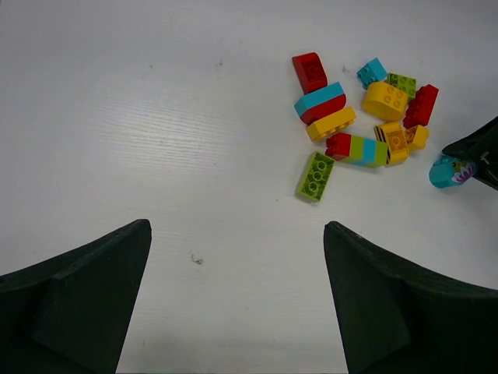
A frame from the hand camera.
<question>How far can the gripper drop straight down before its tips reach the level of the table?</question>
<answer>25.2cm</answer>
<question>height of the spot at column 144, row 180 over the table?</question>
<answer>0.0cm</answer>
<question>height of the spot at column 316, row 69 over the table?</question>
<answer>1.7cm</answer>
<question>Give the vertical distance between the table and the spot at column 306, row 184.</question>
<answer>1.7cm</answer>
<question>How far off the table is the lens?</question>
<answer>40.1cm</answer>
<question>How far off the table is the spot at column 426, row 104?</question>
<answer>3.1cm</answer>
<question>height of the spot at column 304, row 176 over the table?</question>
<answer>1.7cm</answer>
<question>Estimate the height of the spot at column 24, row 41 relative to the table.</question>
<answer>0.0cm</answer>
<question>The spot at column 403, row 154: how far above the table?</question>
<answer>1.9cm</answer>
